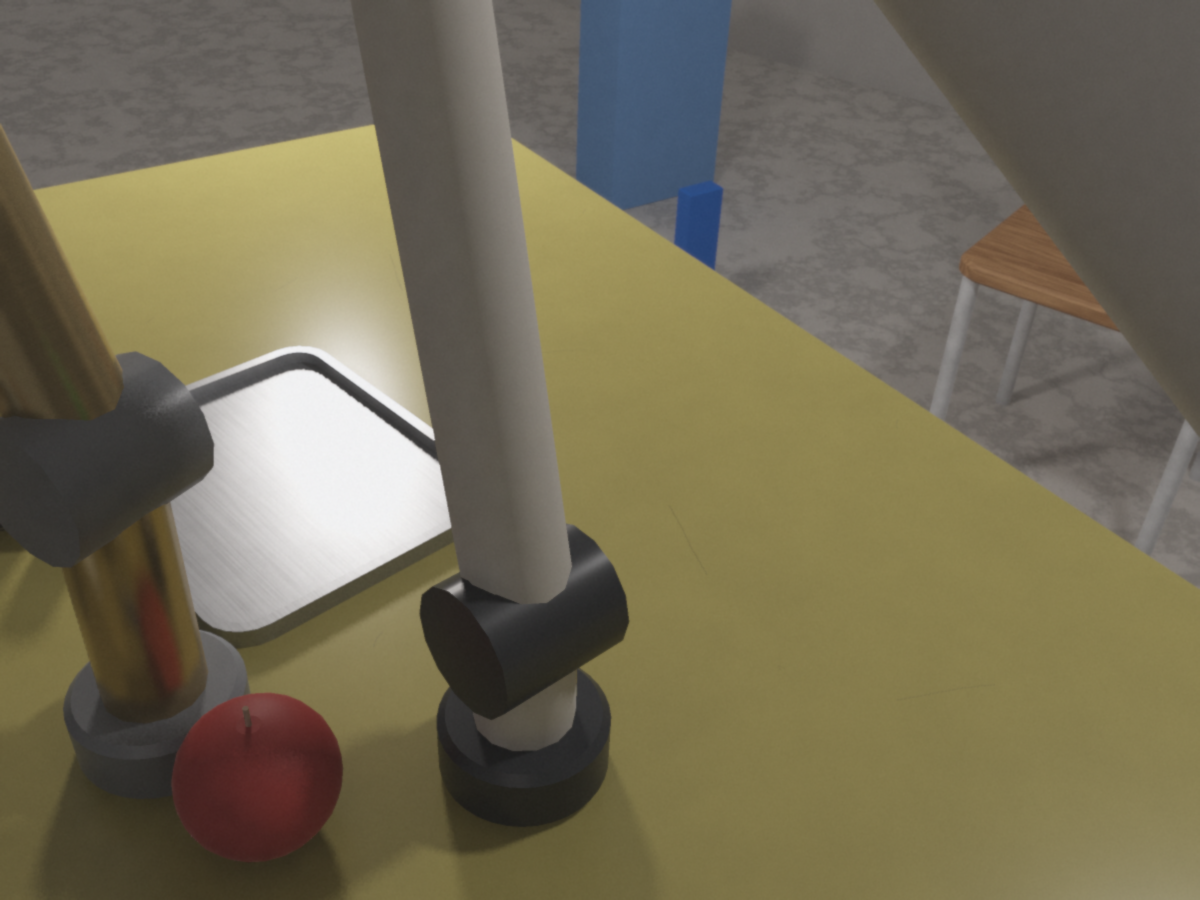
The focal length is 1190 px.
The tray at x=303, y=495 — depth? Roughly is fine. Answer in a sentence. The distance from the camera to the tray at x=303, y=495 comes out to 71 centimeters.
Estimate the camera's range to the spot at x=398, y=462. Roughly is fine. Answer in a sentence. In this image, the depth of the spot at x=398, y=462 is roughly 74 centimeters.
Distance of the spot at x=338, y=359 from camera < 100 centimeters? yep
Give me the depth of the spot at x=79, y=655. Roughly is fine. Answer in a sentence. The range from the camera to the spot at x=79, y=655 is 61 centimeters.
